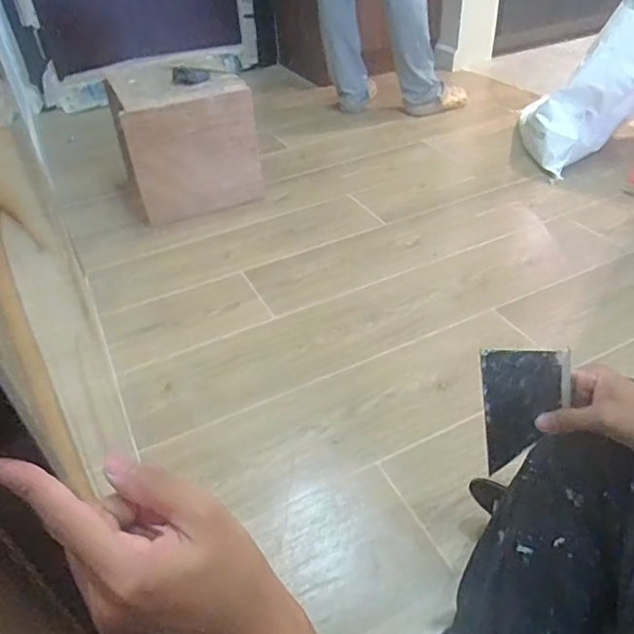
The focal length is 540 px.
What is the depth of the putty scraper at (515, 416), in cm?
54.1
